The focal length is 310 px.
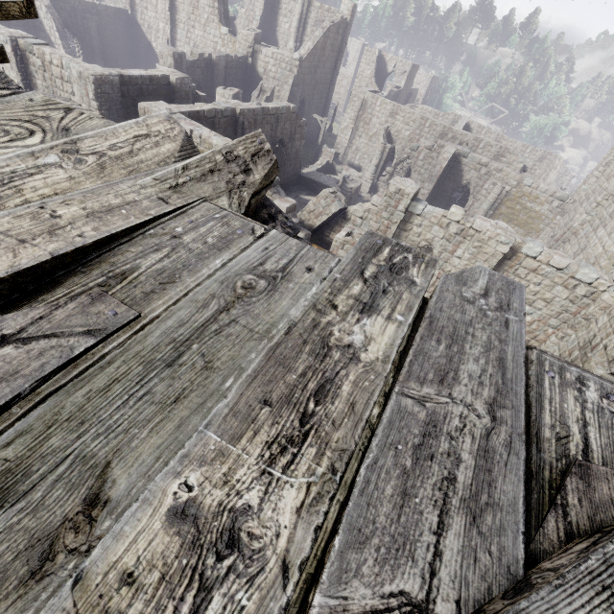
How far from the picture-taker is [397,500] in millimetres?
1031

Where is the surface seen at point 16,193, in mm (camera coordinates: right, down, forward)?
(-1981, -776, 2096)

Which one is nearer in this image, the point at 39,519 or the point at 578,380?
the point at 39,519

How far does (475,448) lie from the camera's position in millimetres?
1218

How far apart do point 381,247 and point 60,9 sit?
40766 mm

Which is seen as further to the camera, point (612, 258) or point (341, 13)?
point (341, 13)

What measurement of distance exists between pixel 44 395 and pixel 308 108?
128 ft

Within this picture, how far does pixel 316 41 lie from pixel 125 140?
3455cm

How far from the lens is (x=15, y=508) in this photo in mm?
956

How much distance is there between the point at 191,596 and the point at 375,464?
664 millimetres

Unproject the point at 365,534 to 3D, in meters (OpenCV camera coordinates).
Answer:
(0.18, 0.70, 0.95)

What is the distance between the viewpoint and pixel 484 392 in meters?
1.43

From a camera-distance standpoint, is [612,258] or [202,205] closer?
[202,205]

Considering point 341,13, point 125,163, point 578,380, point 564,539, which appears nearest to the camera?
point 564,539

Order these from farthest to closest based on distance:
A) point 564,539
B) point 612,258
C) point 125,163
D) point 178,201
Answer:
point 612,258 > point 125,163 > point 178,201 > point 564,539

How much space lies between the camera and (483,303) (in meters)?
1.95

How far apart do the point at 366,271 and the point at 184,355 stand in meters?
1.20

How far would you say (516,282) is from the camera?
221cm

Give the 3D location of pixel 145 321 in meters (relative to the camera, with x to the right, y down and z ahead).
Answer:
(-0.80, 0.07, 1.51)

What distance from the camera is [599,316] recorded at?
496 inches

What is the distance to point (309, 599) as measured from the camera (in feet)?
2.80

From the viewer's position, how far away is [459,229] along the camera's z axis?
551 inches

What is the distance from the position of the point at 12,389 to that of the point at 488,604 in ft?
5.69
